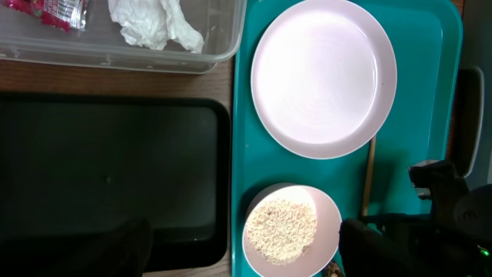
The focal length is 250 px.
If something struck the white plate near (324, 69) on its right as seen in the photo, would the white plate near (324, 69) move toward the middle or the edge of the frame?
the middle
Sweeping sideways from the photo's centre, which direction gets you to the edge without ever passing the white plate near (324, 69), left or right?
left
